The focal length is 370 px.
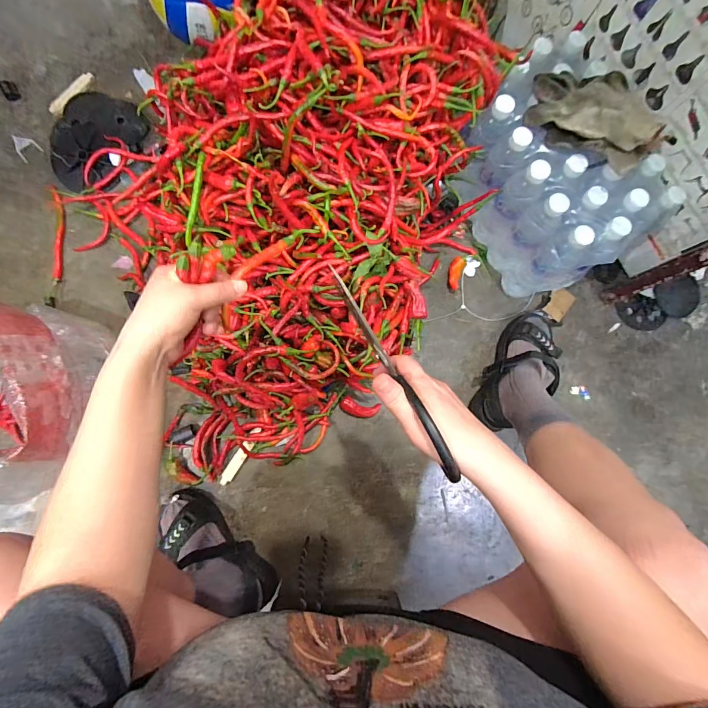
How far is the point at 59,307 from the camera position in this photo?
70.9 cm

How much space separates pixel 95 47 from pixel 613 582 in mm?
1226

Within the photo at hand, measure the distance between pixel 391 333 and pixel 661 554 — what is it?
16.21 inches

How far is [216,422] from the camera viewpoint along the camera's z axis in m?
0.690

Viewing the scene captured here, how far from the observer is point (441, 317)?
2.467ft

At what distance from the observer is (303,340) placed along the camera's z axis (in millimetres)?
595

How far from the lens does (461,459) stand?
296 millimetres

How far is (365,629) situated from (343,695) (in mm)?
45

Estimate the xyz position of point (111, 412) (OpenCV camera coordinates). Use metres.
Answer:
(-0.196, 0.047, 0.300)

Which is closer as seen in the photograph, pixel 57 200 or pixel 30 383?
pixel 30 383

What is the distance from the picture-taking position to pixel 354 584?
68.0 centimetres

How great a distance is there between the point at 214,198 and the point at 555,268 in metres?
0.560

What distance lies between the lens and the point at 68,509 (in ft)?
0.889

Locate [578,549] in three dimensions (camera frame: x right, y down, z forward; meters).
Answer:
(0.162, 0.141, 0.267)

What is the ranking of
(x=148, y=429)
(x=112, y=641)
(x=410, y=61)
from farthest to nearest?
(x=410, y=61)
(x=148, y=429)
(x=112, y=641)

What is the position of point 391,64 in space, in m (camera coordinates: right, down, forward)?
(0.057, -0.446, 0.570)

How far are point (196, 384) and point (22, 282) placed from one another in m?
0.405

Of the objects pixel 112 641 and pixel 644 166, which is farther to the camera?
pixel 644 166

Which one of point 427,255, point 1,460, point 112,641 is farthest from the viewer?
point 427,255

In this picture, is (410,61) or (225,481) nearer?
(410,61)

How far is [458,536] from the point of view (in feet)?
2.305

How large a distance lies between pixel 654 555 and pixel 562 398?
1.560 feet

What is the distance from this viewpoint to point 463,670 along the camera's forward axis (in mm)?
207
